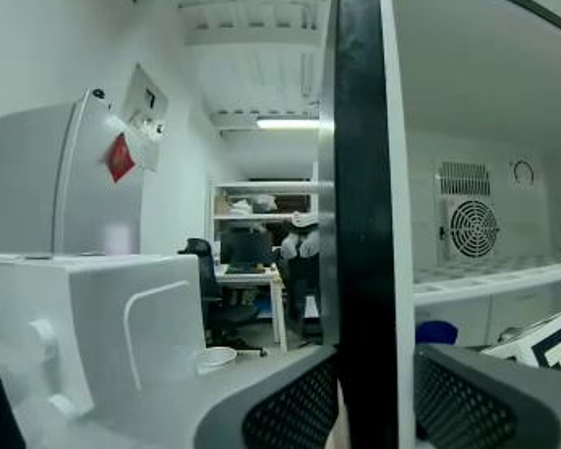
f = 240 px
> Compute the depth of point x=266, y=324 in camera coordinates. Answer in centimetres. Roughly is fine.
316 cm.
> Distance of point x=506, y=200 from the lens? Answer in centimetres. Roughly is fine.
26 cm.
> Please give distance of point x=506, y=200 from point x=171, y=51. Answer in centimetres. Roughly is fine.
243 cm.
> Compare the depth of point x=171, y=51 and point x=535, y=83. Which is farther?
Point x=171, y=51.
> What's the camera's distance to point x=417, y=60? Answer in centimetres. Roughly is fine.
16 cm.
